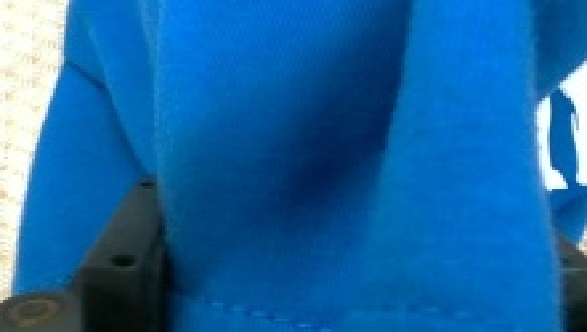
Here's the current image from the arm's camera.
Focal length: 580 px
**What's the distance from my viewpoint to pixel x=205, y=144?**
69 millimeters

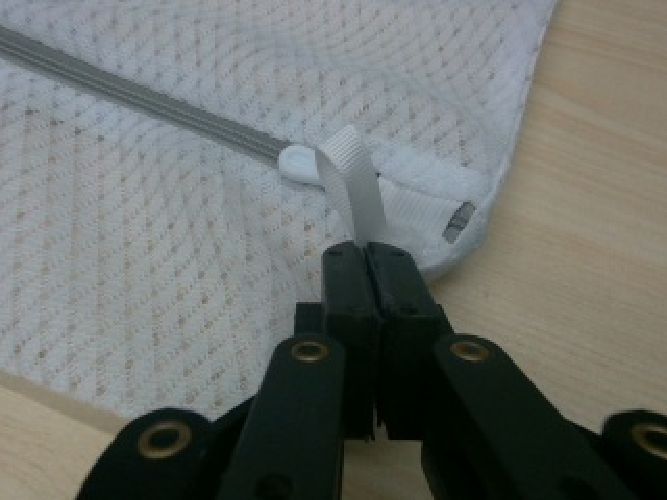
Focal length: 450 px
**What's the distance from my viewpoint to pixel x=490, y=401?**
60 millimeters

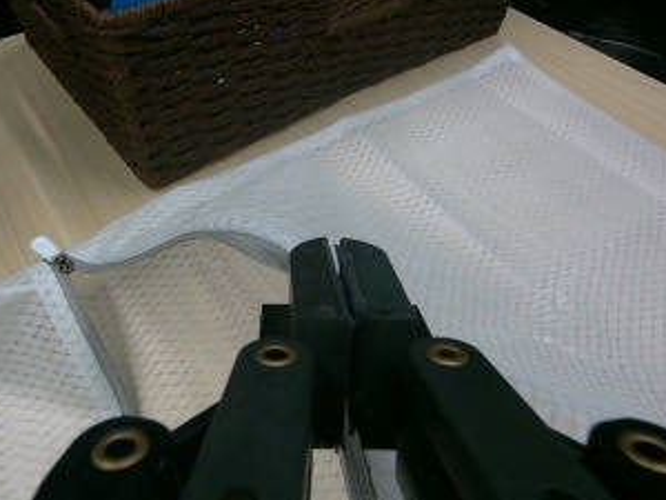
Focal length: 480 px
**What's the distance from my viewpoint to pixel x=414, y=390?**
72 millimeters

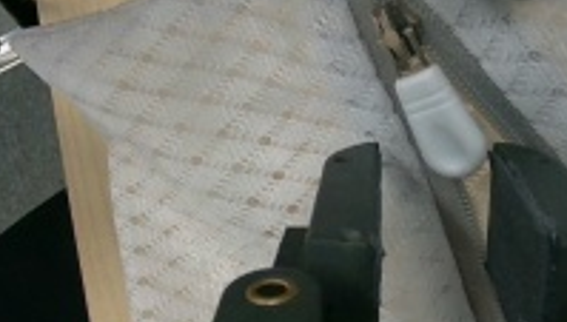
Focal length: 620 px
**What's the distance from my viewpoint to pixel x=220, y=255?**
166 millimeters

